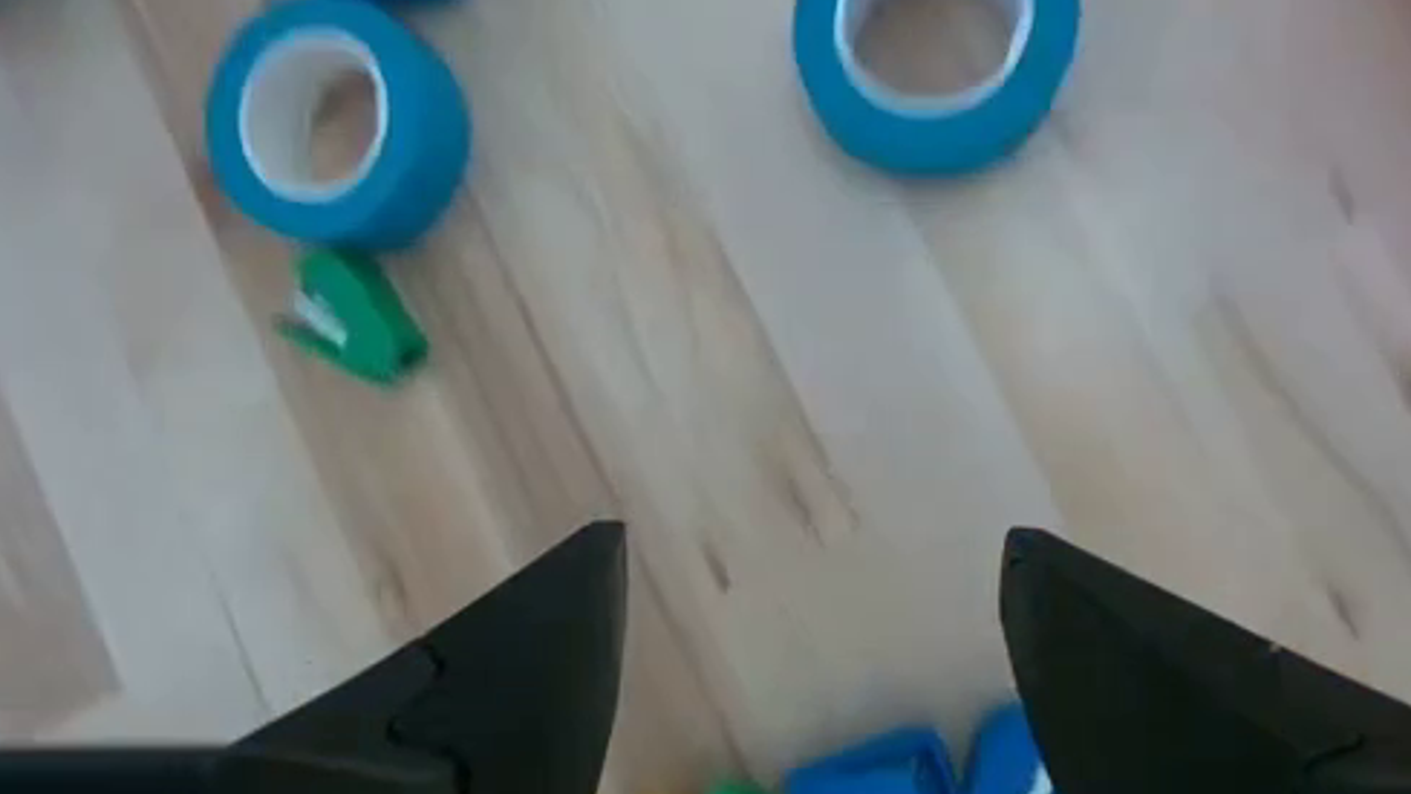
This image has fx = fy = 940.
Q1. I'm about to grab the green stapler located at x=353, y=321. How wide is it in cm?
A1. Around 3.8 cm

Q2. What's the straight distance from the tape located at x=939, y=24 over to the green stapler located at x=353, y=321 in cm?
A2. Around 16.4 cm

